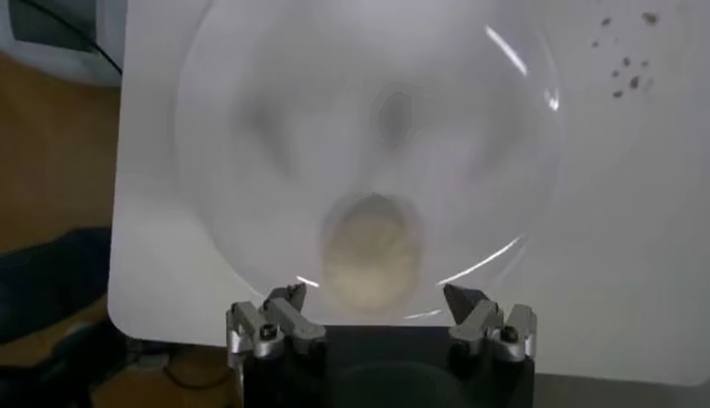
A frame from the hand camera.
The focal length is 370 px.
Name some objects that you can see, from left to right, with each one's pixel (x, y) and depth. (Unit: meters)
1. white plate: [290, 113]; 0.309 m
2. beige round food: [371, 261]; 0.327 m

